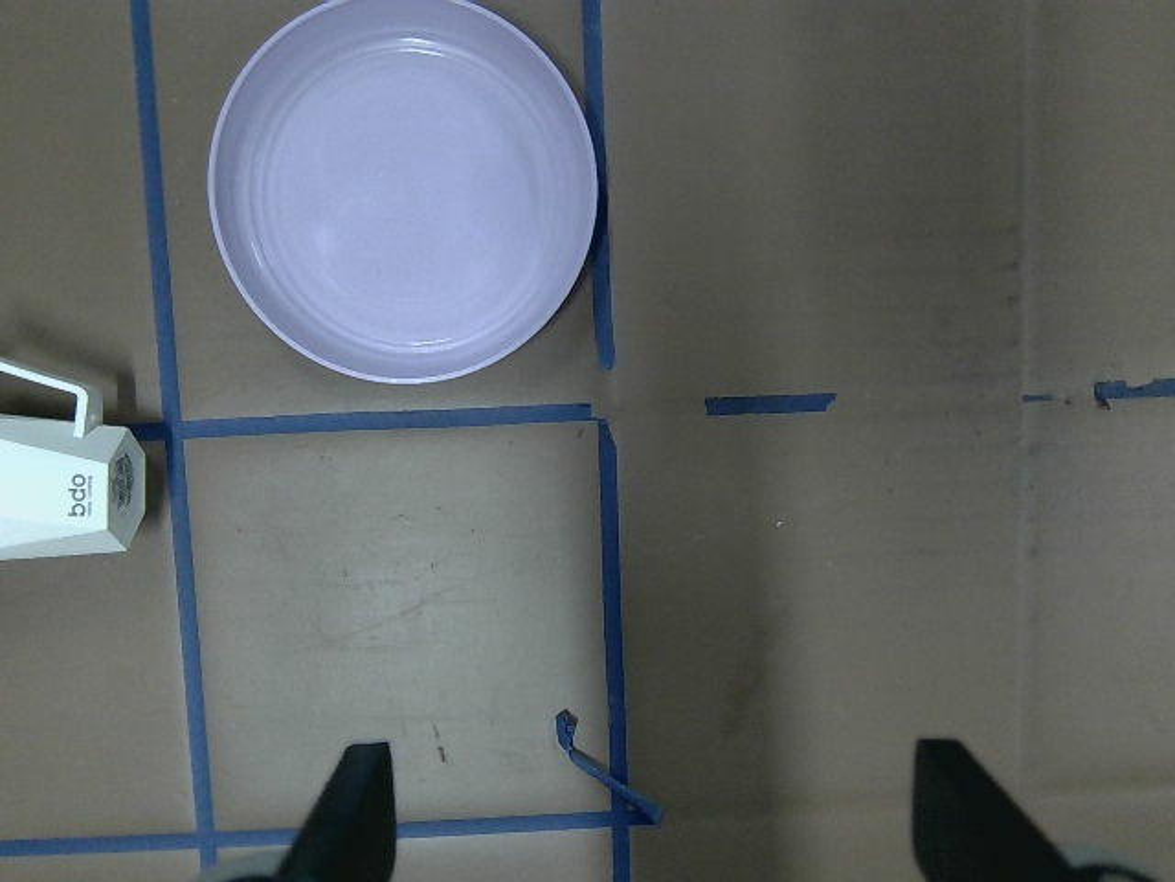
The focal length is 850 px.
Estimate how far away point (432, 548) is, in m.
0.482
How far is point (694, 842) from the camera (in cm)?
50.4
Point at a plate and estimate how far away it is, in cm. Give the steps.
Pixel: (401, 164)
Endpoints: (210, 192), (595, 192)
Span in the image = 595 - 210 = 385 px
Actual span ~ 20.0 cm
Depth = focal length * actual span / span in the image = 850 * 20.0 / 385 = 44.2 cm
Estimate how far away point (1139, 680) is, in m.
0.503
